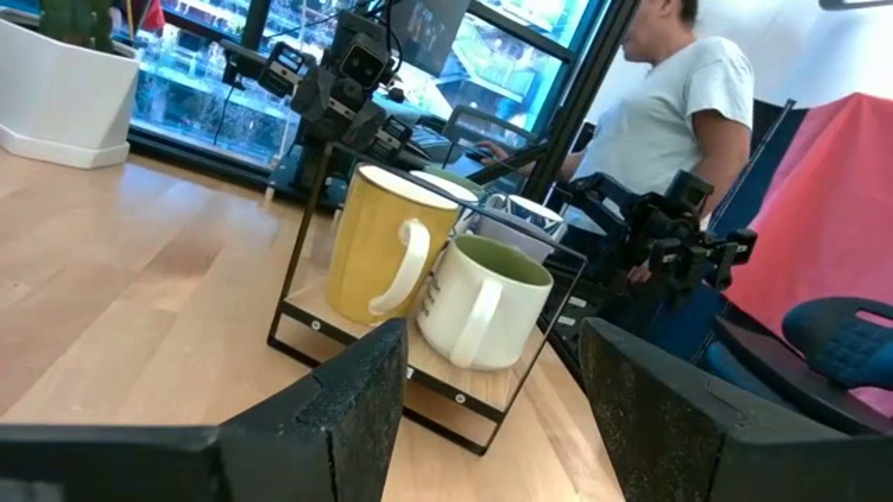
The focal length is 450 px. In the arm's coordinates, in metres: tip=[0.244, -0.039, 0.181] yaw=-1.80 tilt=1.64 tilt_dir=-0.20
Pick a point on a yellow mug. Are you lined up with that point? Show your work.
Yellow mug: at (398, 218)
Going straight down, the gripper lands: below the picture
Offset right in the picture ≈ -0.039 m
Offset up in the picture ≈ 0.234 m
Picture right, in the arm's axes = (cos(yaw), sin(yaw)) = (cos(-1.80), sin(-1.80)) = (-0.227, -0.974)
Picture up, in the arm's axes = (-sin(yaw), cos(yaw)) = (0.974, -0.227)
Move = offset right * picture right + offset up * picture up = -0.039 * (-0.227, -0.974) + 0.234 * (0.974, -0.227) = (0.237, -0.015) m
New position = tip + move = (0.244, -0.039) + (0.237, -0.015) = (0.481, -0.054) m
Distance to move = sqrt(0.237^2 + (-0.015)^2) = 0.237 m
Lined up (within 0.02 m)? 0.237 >= 0.02, so no
